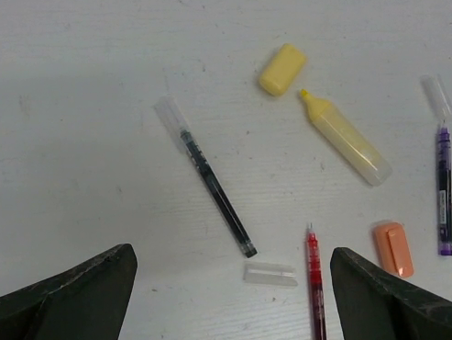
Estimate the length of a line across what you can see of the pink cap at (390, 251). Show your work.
Actual span ≈ 2.4 cm
Endpoints: (379, 254), (408, 247)
Apparent span = √((408 − 379)² + (254 − 247)²) = 30 px
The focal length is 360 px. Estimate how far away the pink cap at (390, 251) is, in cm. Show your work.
Distance = focal length × actual span / apparent span = 360 × 2.4 / 30 = 28.8 cm
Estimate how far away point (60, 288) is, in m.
0.097
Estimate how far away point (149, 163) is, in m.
0.282
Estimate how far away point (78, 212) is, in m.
0.271
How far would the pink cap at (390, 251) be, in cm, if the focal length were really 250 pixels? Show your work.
Distance = focal length × actual span / apparent span = 250 × 2.4 / 30 = 20.0 cm
